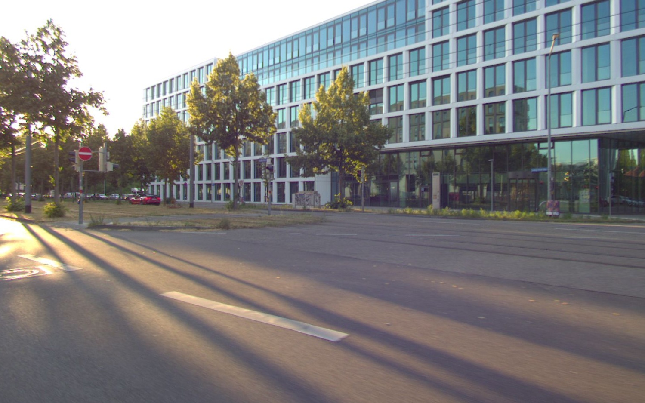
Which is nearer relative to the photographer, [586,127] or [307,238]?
[307,238]

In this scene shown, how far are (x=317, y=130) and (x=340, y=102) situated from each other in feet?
9.48

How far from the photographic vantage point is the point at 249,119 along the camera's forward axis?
2921 cm

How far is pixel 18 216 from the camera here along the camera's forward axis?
73.5 feet

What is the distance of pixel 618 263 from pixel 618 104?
32.2 metres

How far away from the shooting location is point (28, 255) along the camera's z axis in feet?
31.4

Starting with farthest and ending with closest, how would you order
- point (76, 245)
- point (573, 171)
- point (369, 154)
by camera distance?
point (573, 171), point (369, 154), point (76, 245)

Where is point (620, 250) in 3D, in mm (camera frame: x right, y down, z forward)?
(6454, 1034, 9855)

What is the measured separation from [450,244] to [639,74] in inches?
1251

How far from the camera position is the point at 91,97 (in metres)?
20.6

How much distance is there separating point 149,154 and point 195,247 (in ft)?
89.5

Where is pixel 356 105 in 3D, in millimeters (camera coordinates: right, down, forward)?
(2927, -8012, 36756)

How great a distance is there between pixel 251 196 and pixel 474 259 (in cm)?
5792

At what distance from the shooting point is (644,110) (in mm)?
33287

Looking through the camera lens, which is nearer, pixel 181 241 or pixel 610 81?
pixel 181 241

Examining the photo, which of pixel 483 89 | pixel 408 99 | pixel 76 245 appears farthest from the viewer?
pixel 408 99

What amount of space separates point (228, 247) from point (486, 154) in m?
49.7

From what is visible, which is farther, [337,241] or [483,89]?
[483,89]

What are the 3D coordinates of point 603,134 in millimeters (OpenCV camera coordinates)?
(22342, -5260, 35700)

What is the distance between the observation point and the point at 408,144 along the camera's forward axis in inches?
1830

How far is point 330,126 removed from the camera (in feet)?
116

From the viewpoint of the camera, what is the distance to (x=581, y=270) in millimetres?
7518

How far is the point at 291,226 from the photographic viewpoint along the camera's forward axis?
54.0 ft
